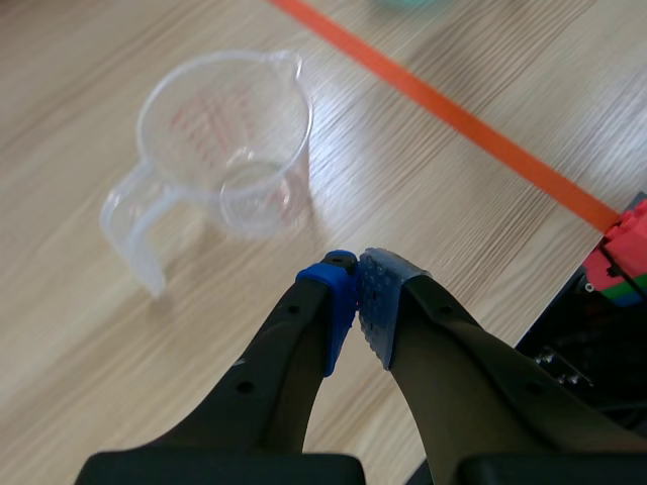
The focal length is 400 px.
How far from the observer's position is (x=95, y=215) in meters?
0.290

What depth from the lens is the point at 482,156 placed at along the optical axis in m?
0.291

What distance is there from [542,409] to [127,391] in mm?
252

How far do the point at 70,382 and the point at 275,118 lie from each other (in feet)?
0.706

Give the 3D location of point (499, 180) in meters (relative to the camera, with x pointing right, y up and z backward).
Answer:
(0.124, 0.050, -0.283)

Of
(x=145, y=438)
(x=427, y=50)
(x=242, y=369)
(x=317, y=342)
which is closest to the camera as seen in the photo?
(x=242, y=369)

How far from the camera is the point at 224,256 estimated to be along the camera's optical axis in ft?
0.898

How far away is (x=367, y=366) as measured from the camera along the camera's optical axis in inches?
9.59

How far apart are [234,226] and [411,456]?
184 millimetres

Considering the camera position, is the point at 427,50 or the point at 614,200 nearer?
the point at 614,200

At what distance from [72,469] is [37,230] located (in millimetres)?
166

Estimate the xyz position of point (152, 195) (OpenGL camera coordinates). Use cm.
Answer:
(-9.0, 2.8, -20.5)

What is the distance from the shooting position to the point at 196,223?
11.14 inches

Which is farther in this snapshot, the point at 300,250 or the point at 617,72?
the point at 617,72

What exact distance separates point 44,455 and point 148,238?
0.474 ft

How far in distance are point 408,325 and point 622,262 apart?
249 millimetres

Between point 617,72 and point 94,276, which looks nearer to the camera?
point 94,276

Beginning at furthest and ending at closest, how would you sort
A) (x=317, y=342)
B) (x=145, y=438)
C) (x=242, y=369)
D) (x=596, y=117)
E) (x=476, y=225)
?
(x=596, y=117), (x=476, y=225), (x=145, y=438), (x=317, y=342), (x=242, y=369)

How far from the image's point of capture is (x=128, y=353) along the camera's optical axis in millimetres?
254

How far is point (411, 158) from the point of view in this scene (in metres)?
0.293

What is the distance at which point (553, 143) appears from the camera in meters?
0.292

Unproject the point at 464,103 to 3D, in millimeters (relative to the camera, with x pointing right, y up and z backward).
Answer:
(108, 114, -308)

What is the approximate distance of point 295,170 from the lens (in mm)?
293
